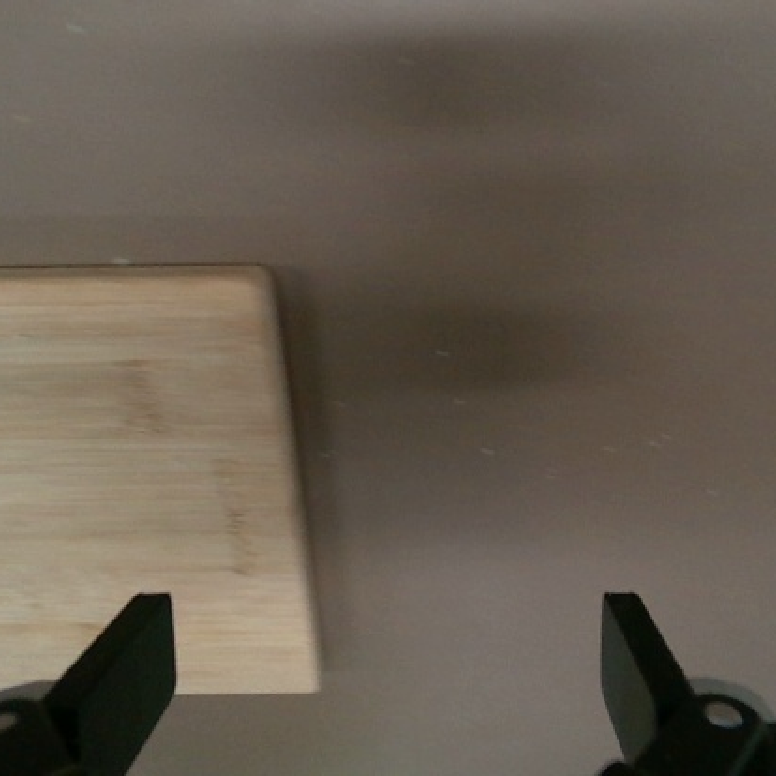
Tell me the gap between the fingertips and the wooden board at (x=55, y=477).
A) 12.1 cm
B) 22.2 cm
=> B) 22.2 cm
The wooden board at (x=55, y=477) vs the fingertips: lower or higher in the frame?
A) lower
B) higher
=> B) higher
